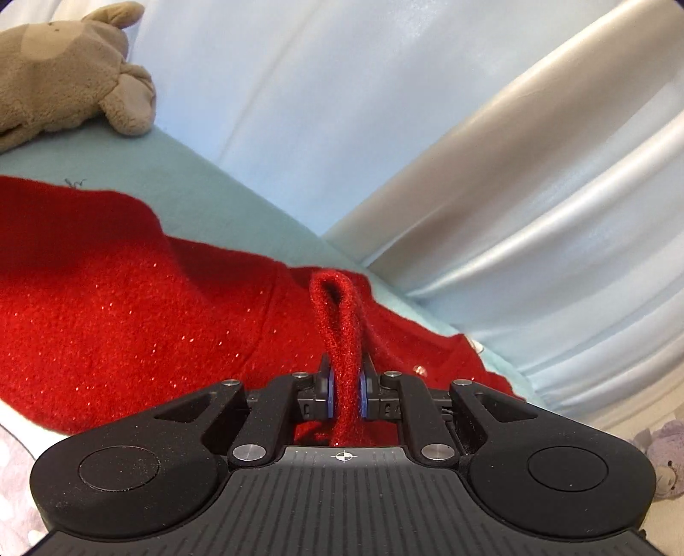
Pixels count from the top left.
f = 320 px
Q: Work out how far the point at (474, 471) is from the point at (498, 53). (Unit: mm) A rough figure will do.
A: 331 mm
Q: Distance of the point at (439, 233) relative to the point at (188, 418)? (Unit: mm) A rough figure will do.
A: 363 mm
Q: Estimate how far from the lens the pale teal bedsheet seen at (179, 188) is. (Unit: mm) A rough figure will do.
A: 280 mm
